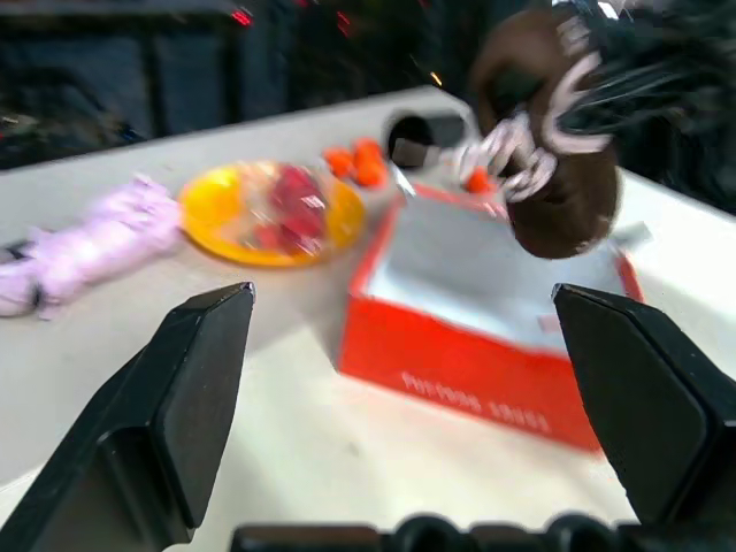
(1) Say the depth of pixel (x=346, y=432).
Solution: 29.8cm
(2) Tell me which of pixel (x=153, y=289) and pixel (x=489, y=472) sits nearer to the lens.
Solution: Pixel (x=489, y=472)
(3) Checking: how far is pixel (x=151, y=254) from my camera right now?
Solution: 38.1cm
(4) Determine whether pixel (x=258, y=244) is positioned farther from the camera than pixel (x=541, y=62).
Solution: Yes
